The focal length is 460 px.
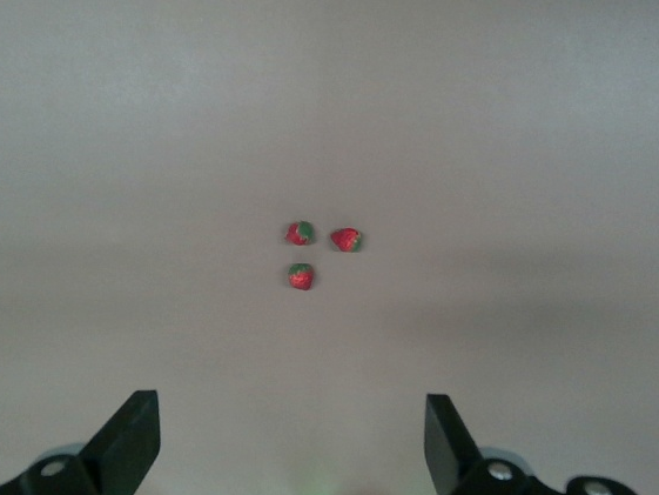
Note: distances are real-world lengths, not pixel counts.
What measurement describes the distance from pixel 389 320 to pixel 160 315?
0.319 m

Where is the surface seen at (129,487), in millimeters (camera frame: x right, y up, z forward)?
(-57, -68, 130)

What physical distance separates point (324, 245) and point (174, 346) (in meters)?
0.261

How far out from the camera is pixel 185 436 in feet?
2.235

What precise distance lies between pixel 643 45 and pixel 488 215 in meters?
0.268

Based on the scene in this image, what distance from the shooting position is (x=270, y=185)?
58.6 cm

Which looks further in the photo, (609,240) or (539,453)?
(539,453)

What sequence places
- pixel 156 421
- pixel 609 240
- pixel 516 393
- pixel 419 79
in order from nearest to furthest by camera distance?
pixel 156 421, pixel 419 79, pixel 609 240, pixel 516 393

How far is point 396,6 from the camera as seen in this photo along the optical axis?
0.530 meters

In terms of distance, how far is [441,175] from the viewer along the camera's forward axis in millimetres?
579

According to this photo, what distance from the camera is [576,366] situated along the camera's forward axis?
0.640m

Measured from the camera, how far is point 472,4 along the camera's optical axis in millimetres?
528

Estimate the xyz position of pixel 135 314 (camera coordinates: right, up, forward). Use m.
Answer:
(-0.271, -0.093, 0.634)

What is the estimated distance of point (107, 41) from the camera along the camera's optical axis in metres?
0.545

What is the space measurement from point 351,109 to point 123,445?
0.498 m

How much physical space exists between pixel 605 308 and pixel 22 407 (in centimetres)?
84.9

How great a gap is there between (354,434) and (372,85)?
49.0 centimetres

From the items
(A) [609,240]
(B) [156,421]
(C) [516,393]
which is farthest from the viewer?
(C) [516,393]

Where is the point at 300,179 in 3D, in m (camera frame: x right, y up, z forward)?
(-0.038, 0.088, 0.583)

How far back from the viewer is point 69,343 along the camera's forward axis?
2.122 ft

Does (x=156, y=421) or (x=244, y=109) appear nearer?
(x=156, y=421)

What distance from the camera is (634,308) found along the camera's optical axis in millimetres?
617

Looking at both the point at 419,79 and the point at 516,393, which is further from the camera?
the point at 516,393
